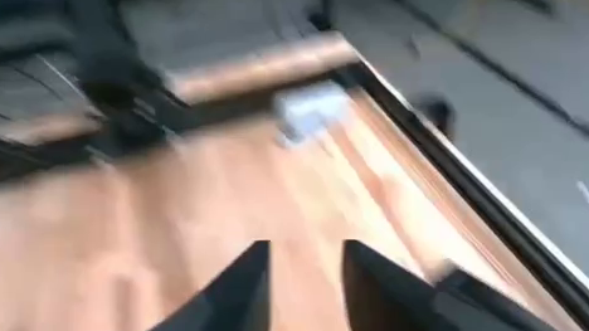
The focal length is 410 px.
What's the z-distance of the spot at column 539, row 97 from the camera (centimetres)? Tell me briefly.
Looks like 213.2 cm.
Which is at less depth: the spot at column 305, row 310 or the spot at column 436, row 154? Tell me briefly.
The spot at column 305, row 310 is closer to the camera.
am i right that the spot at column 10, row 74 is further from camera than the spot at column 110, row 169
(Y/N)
Y
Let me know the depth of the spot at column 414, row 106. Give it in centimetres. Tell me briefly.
Close to 59.2 cm.
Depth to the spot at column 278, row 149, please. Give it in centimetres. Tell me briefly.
58.1 cm, roughly.
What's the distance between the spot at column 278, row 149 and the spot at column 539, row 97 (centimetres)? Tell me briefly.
About 202.2 cm apart.
